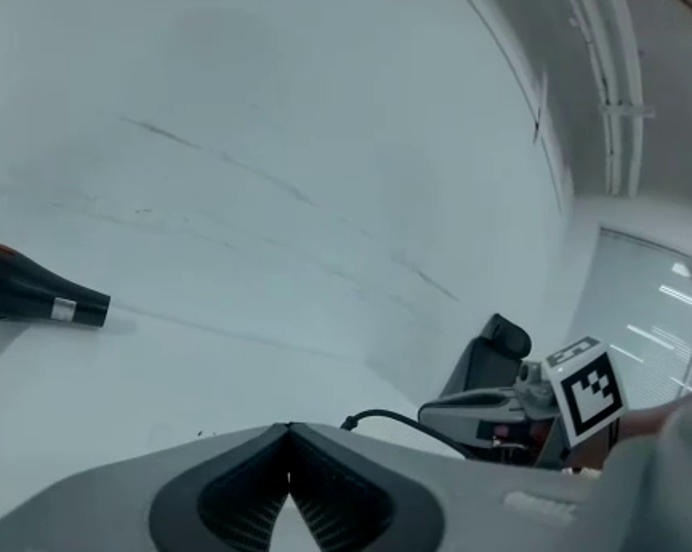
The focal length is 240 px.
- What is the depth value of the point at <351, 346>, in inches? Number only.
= 25
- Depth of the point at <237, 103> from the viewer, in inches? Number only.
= 14
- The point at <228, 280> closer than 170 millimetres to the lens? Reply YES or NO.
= NO
